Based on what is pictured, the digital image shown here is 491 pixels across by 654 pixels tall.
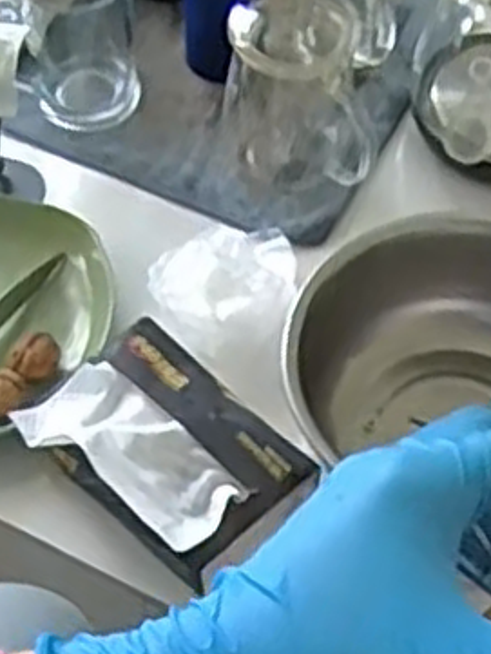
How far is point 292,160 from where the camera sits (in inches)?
35.02

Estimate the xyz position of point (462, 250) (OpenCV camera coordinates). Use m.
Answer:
(0.137, -0.046, 0.739)

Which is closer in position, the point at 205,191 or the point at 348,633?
the point at 348,633

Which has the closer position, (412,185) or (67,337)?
(67,337)

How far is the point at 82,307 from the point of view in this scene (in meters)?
0.782

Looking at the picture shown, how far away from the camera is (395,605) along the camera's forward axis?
263 mm

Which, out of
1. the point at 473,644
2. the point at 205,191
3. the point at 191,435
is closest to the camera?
the point at 473,644

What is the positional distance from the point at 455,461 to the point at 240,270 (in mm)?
482

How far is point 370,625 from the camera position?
0.859 feet

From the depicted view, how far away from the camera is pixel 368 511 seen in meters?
0.276

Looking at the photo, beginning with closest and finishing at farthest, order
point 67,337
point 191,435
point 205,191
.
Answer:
point 191,435, point 67,337, point 205,191

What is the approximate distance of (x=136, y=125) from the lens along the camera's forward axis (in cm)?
92.0

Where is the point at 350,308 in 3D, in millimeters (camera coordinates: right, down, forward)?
(67, -10, 738)

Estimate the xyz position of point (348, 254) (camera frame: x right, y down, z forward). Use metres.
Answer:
(0.065, -0.044, 0.736)

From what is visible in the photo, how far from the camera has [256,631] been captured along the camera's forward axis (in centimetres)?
26.8

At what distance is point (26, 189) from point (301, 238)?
21.7 centimetres

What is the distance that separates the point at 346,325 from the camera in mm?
739

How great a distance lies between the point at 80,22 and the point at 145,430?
0.373 metres

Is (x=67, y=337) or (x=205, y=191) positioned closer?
(x=67, y=337)

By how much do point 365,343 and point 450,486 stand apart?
18.14 inches

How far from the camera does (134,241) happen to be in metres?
1.008

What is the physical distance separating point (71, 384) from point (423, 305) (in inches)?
9.02

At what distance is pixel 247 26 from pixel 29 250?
215mm
